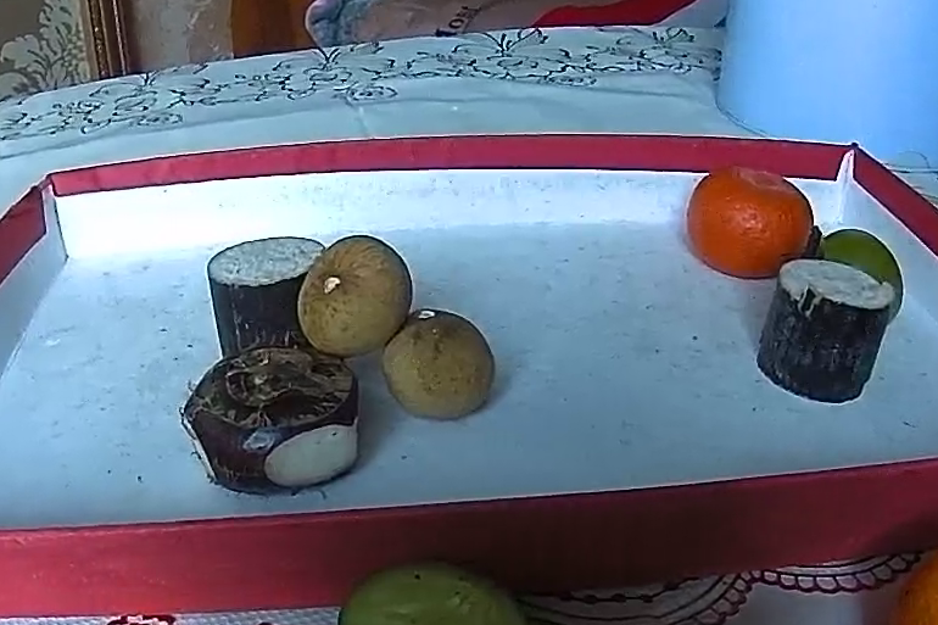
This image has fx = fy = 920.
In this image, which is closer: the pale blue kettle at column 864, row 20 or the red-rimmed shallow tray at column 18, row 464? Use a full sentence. From the camera's viewpoint, the closer of the pale blue kettle at column 864, row 20 and the red-rimmed shallow tray at column 18, row 464 is the red-rimmed shallow tray.
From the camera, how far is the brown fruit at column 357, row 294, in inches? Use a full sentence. The brown fruit at column 357, row 294 has a depth from the camera of 8.6 inches.
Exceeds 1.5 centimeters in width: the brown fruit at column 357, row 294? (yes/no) Yes
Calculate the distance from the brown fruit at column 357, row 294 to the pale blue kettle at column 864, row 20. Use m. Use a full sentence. As the crow flies, the brown fruit at column 357, row 294 to the pale blue kettle at column 864, row 20 is 0.334 meters.
